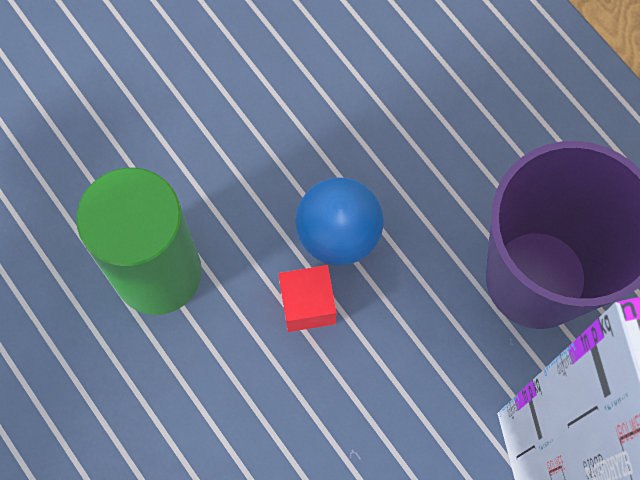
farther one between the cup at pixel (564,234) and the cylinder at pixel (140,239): The cup.
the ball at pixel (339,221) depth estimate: 47 cm.
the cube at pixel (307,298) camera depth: 48 cm.
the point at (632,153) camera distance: 52 cm.
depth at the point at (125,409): 48 cm.
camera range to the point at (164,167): 52 cm.
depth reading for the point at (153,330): 49 cm.
